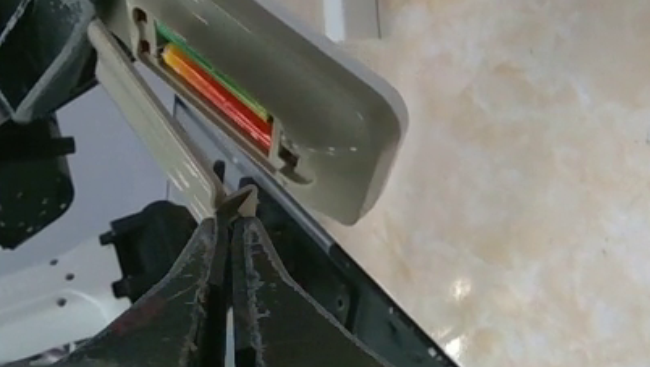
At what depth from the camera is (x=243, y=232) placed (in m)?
0.130

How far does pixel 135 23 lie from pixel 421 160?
288 millimetres

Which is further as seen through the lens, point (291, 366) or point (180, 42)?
point (180, 42)

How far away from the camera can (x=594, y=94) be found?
0.337m

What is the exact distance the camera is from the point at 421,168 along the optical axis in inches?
17.78

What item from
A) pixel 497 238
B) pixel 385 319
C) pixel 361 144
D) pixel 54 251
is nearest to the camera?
pixel 361 144

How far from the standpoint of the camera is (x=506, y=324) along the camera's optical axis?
40.3 centimetres

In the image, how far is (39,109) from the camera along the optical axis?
9.39 inches

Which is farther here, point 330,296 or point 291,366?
point 330,296

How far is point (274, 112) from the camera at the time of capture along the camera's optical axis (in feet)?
0.561

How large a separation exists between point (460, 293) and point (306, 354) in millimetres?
365

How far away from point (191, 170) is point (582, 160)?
0.250m

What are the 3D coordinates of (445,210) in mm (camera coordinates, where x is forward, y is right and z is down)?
(436, 71, 16)

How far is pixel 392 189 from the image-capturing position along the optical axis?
1.576 feet

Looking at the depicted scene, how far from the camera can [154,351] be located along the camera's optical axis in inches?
3.08

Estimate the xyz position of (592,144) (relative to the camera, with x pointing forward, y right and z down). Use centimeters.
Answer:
(34.1, 12.4, -1.9)

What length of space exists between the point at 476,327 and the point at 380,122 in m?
0.292

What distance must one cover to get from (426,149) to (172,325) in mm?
369

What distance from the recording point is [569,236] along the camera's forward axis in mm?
359

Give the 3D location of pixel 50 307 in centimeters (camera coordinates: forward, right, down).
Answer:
(48.7, -19.5, 8.9)

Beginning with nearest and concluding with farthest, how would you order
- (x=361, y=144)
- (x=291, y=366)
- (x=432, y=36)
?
(x=291, y=366), (x=361, y=144), (x=432, y=36)

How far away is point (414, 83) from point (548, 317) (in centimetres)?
16.1

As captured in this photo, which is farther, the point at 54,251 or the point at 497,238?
the point at 54,251
